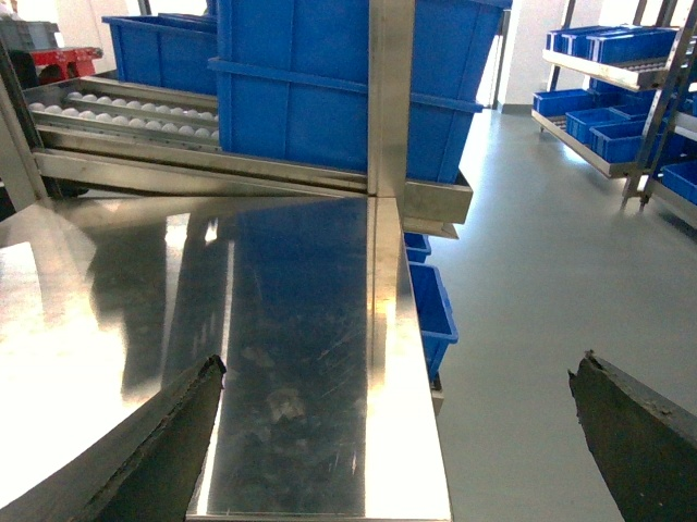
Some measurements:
Between the steel table at pixel (x=295, y=326) and the spot at pixel (x=632, y=418), the one lying at greater depth is the steel table at pixel (x=295, y=326).
From the viewpoint of this photo, the spot at pixel (x=298, y=446) is 13 in away.
The camera sees the spot at pixel (x=369, y=69) at a depth of 26 in.
In camera coordinates, the spot at pixel (x=388, y=189) has a depth of 29 in.
The spot at pixel (x=88, y=187) sits 30 in from the camera.
The camera sees the spot at pixel (x=484, y=51) at a depth of 28 in.
The actual distance between the steel table at pixel (x=295, y=326) and the spot at pixel (x=632, y=418) is close to 15 in.
